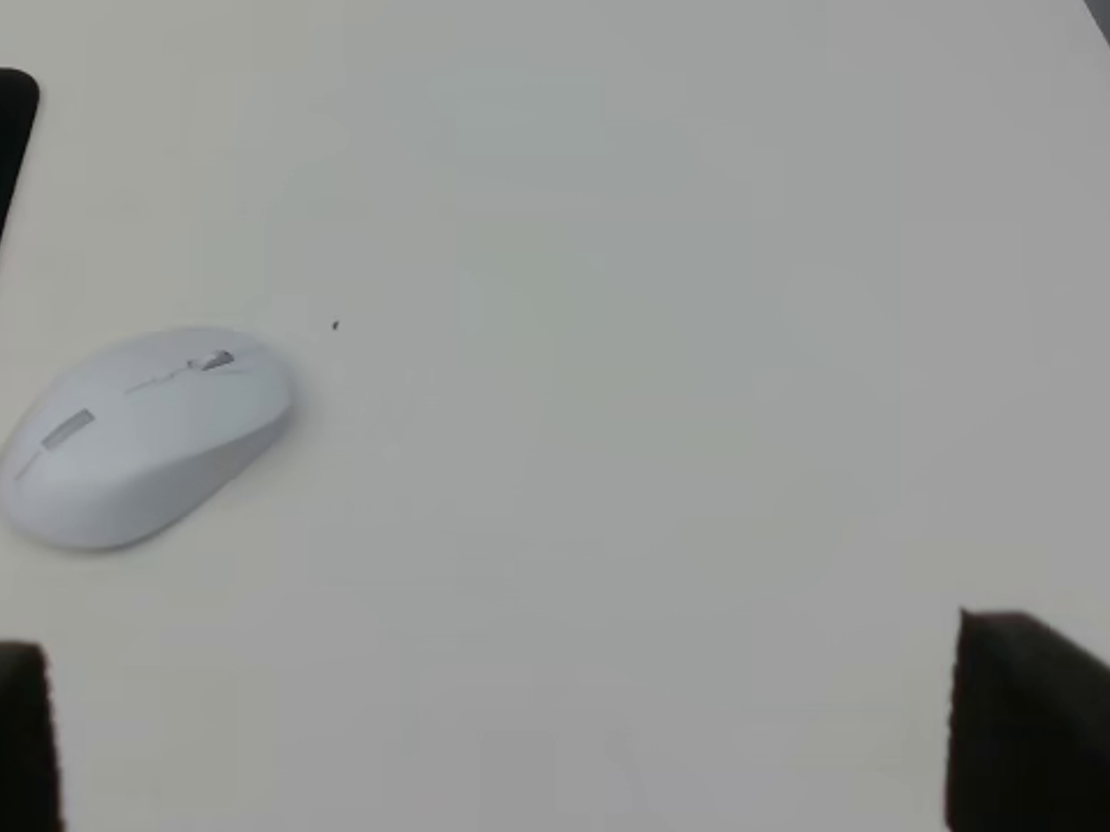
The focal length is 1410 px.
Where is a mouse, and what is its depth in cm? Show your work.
Position in the image: (144, 434)
Endpoints: (19, 531), (254, 339)
Span in the image = √((254 - 19)² + (531 - 339)²) = 303 px
Physical span ≈ 9.8 cm
Distance from the camera = focal length × physical span / span in the image = 1410 × 9.8 / 303 = 45.6 cm
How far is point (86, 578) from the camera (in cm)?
43.1
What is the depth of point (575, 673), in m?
0.412
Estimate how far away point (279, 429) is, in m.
0.468
